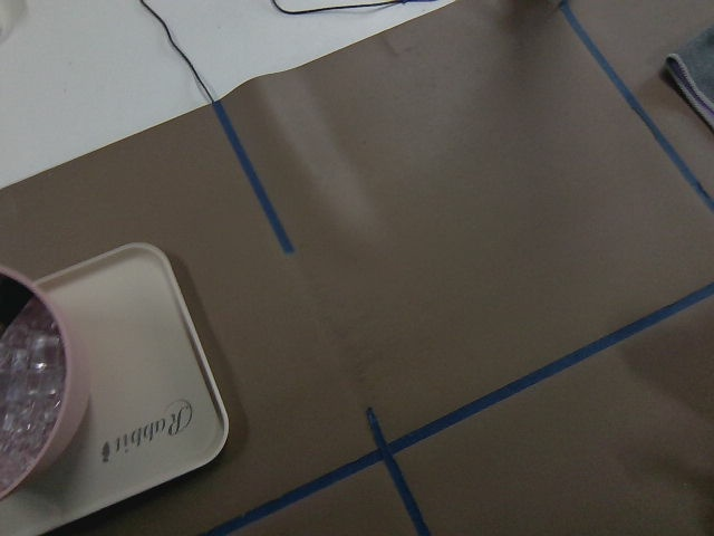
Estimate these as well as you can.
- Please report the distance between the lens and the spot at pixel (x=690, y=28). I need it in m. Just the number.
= 0.567
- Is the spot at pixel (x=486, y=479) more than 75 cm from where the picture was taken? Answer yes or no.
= no
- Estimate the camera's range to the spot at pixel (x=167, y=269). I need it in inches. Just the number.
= 19.5
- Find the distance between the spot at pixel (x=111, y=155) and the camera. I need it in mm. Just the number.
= 537
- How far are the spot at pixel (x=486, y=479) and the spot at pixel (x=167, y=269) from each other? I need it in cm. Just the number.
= 34.6
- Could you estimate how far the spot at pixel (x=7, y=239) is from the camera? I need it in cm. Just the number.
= 51.2
